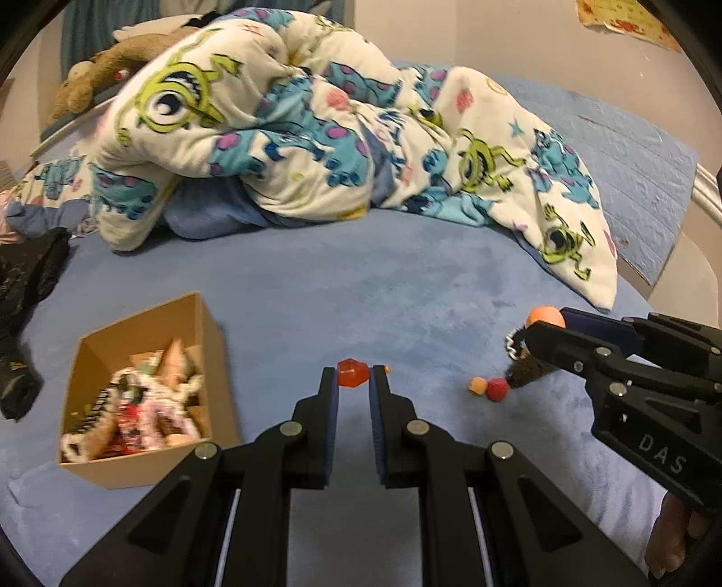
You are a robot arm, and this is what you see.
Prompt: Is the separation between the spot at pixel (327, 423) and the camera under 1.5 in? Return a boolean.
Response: False

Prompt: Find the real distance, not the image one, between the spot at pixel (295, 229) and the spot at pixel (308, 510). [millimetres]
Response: 477

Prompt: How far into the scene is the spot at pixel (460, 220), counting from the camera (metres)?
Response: 0.527

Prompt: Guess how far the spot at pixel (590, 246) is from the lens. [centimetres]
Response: 33.7

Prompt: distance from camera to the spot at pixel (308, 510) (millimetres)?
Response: 186

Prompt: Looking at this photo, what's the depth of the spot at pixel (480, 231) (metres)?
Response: 0.504

